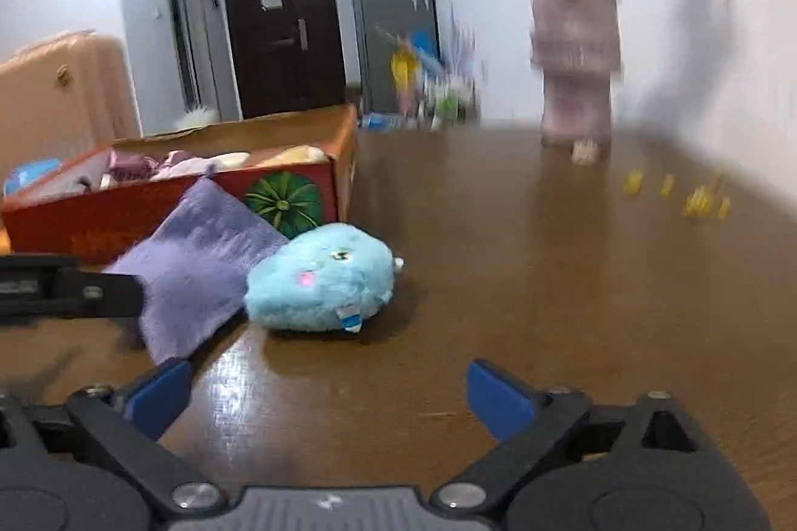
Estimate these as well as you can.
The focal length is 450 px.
[request] What's the camera's distance to the blue plush toy?
[reply] ~0.224 m
[request] What's the camera's distance to the orange-rimmed cardboard box?
[reply] ~0.318 m
[request] In this image, is the blue plush toy narrower than 0.1 m? (Y/N)
[reply] Y
[request] how far apart the blue plush toy @ [331, 277] and the orange-rimmed cardboard box @ [54, 216]
[reply] ~0.249 m
